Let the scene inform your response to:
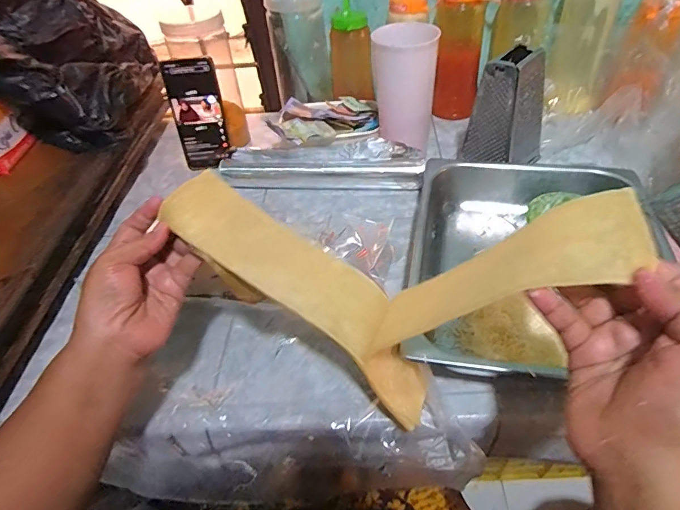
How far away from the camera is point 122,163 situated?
675mm

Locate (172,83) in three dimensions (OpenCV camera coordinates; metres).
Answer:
(-0.248, -0.255, 0.668)

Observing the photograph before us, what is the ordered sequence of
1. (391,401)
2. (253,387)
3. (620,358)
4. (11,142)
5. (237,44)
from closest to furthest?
(620,358) < (391,401) < (253,387) < (11,142) < (237,44)

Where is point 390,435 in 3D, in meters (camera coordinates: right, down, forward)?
(0.046, 0.165, 0.404)

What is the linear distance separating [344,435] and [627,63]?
68.3 centimetres

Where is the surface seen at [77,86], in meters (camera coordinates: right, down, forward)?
(-0.355, -0.229, 0.615)

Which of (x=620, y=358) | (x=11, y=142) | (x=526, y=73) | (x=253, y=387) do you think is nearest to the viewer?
(x=620, y=358)

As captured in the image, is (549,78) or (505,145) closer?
(505,145)

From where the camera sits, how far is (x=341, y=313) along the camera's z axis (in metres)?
0.361

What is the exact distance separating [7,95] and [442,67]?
2.058 ft

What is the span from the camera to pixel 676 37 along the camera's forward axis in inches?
24.73

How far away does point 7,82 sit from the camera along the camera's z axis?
562 millimetres

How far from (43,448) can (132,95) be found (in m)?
0.539

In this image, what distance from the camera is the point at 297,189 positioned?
679 mm

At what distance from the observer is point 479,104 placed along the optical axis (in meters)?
0.604

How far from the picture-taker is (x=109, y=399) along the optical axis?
342 mm

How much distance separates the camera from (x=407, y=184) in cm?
64.2

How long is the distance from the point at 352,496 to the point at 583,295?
0.332 m

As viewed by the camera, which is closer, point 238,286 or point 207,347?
point 238,286

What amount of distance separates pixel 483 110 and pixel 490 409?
39.5 cm

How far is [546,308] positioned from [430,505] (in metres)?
0.416

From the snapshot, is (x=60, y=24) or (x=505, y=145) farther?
(x=60, y=24)

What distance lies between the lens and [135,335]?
0.344 m
